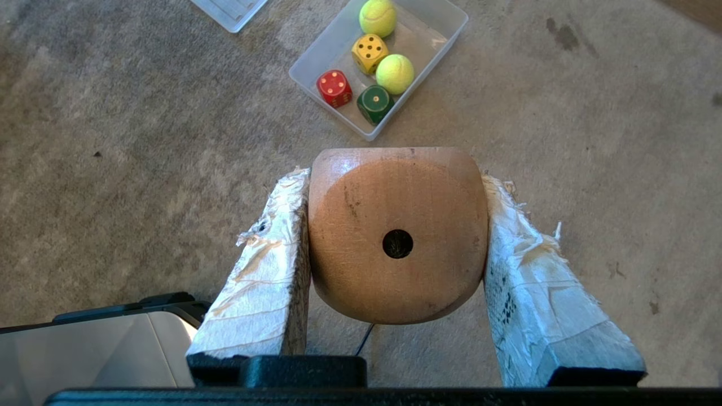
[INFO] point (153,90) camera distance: 672 millimeters
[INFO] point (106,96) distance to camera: 675 millimeters
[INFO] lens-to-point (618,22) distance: 649 millimeters
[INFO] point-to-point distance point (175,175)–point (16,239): 310 millimeters
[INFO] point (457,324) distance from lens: 595 millimeters
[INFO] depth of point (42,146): 669 millimeters
